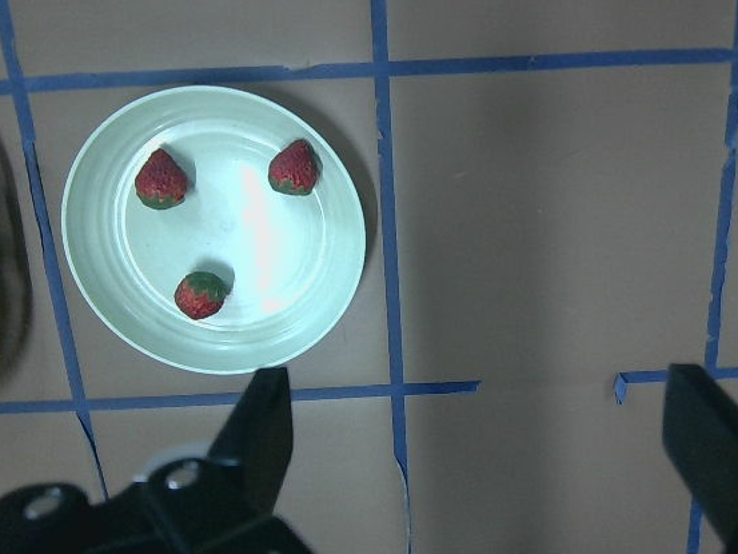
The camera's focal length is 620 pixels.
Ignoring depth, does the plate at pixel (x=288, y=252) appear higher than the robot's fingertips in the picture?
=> yes
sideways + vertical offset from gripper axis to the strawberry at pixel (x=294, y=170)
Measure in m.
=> left: 0.103 m; up: 0.028 m
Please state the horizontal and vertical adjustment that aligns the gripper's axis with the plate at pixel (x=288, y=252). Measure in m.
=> left: 0.116 m; down: 0.032 m
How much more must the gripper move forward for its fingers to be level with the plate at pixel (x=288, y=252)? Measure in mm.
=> 271 mm
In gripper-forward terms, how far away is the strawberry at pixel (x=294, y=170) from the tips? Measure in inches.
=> 9.5 in
